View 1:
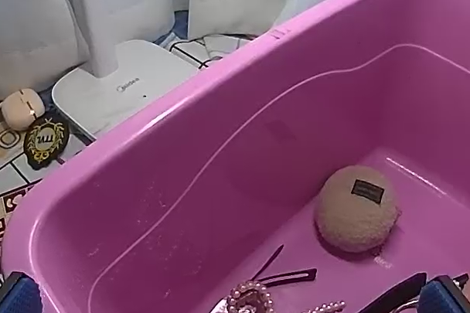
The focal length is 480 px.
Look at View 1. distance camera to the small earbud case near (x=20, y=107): 464 millimetres
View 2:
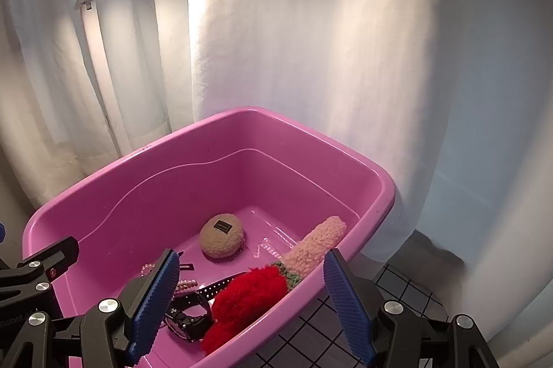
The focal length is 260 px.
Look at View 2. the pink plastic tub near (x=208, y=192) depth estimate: 394 millimetres
